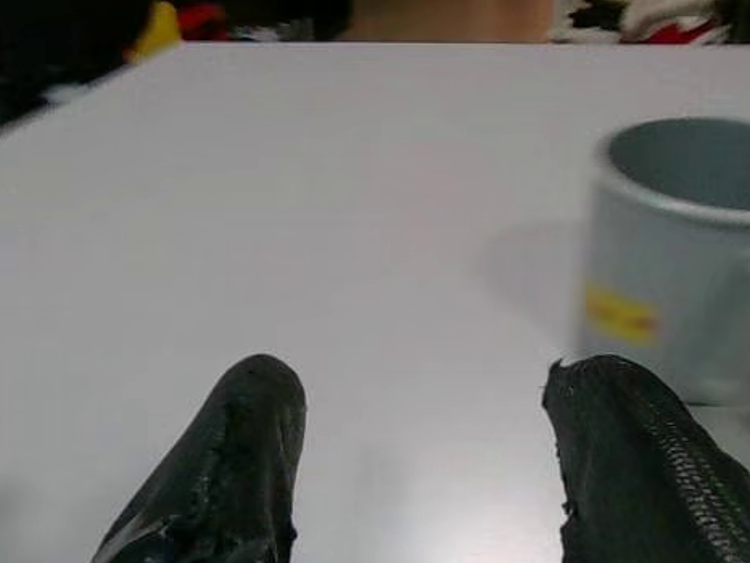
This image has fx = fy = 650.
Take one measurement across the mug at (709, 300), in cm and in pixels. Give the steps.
Real span ≈ 10.0 cm
Endpoints: (695, 403), (736, 119)
Apparent span = √((736 - 695)² + (403 - 119)²) = 287 px
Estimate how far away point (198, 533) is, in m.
0.063
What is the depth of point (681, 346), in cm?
20.7
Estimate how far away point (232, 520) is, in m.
0.066
